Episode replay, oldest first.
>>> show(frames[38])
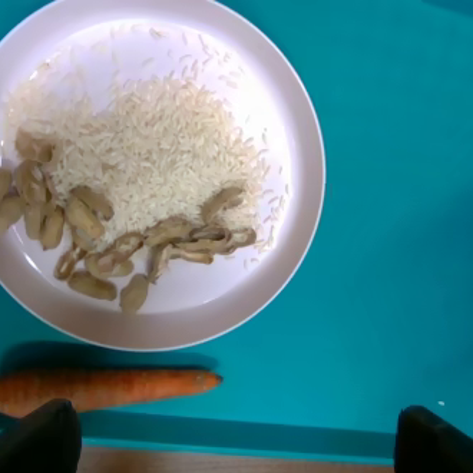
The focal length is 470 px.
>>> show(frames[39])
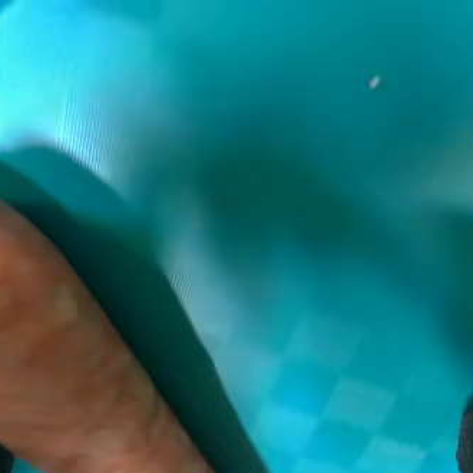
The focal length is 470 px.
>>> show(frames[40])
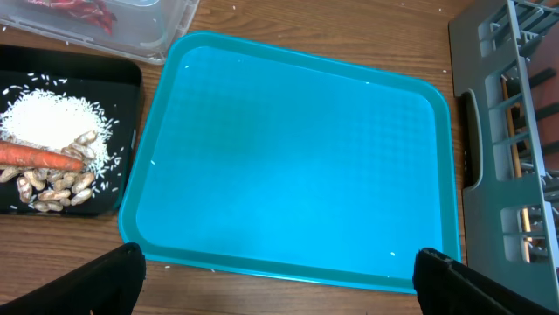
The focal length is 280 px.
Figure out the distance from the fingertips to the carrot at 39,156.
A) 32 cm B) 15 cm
A) 32 cm
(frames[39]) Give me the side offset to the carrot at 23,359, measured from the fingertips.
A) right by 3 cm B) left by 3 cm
B) left by 3 cm
